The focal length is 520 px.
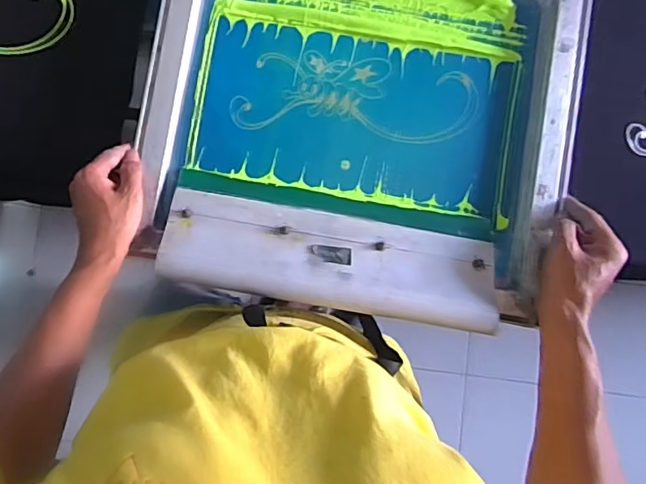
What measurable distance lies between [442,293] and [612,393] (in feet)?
4.183

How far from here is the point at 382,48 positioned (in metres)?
0.584

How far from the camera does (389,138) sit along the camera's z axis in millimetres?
590

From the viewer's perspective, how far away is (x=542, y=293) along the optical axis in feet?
1.828

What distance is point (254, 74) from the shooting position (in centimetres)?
56.8

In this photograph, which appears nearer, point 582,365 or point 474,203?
point 582,365

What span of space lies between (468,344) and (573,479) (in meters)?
0.922

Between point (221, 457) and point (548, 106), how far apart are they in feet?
1.626

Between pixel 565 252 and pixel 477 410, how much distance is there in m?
0.950

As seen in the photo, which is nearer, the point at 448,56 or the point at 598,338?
the point at 448,56

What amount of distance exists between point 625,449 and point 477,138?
4.406ft

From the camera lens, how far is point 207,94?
1.839 ft

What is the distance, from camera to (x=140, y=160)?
20.79 inches

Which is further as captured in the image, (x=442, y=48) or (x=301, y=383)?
(x=442, y=48)

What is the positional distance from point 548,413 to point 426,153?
11.25 inches

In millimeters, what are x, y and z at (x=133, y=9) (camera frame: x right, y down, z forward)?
(-239, -294, 611)

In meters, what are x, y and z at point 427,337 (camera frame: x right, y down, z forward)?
(0.275, 0.252, 1.460)

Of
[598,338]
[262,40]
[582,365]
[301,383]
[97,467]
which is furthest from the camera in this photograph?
[598,338]

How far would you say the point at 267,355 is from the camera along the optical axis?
1.377 ft

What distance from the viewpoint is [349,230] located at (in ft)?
1.830

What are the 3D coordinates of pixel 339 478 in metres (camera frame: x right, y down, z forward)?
(0.007, 0.130, 0.302)

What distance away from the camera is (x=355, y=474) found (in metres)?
0.305

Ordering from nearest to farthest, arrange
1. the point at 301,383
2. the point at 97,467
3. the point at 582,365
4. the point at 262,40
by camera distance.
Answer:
the point at 97,467
the point at 301,383
the point at 582,365
the point at 262,40
